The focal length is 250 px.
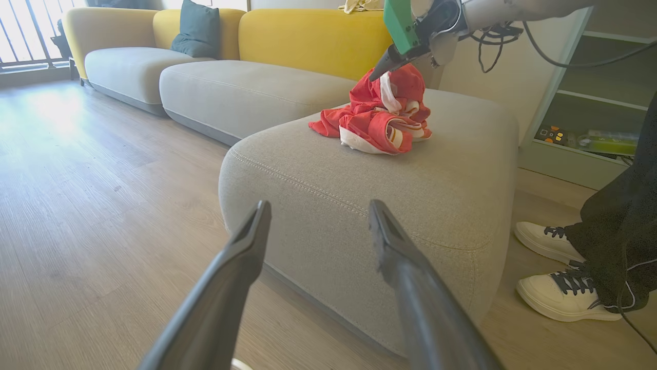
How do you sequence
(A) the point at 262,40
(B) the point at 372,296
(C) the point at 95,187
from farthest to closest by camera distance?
(A) the point at 262,40 → (C) the point at 95,187 → (B) the point at 372,296

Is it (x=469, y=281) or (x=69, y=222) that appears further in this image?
(x=69, y=222)

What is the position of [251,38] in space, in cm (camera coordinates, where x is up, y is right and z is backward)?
(86.0, -46.2, -153.6)

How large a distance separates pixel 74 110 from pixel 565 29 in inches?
113.45

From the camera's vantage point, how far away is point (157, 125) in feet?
4.847

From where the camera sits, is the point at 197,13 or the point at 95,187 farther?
the point at 197,13

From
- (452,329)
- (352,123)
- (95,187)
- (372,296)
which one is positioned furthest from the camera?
(95,187)

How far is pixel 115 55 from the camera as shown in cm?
161.0

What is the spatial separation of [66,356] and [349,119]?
71.3 cm

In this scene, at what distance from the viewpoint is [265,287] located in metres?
0.623

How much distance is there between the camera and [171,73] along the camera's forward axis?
127.2 cm

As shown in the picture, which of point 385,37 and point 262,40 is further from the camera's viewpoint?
point 262,40

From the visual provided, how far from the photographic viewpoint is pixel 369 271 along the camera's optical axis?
37.0 centimetres

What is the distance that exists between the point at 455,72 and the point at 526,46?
1.120ft

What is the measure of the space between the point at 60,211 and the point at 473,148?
1.235 metres

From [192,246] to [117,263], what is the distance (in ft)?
0.601

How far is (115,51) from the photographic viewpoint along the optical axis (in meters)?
1.709

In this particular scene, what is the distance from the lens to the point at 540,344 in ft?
1.767

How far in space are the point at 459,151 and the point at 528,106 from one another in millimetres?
1172

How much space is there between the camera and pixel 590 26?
3.542ft

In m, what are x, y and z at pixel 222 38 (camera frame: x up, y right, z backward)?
(0.897, -0.667, -1.591)

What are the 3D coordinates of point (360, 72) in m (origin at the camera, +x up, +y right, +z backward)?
(0.507, 0.164, -1.206)

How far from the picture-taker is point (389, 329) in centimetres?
39.0
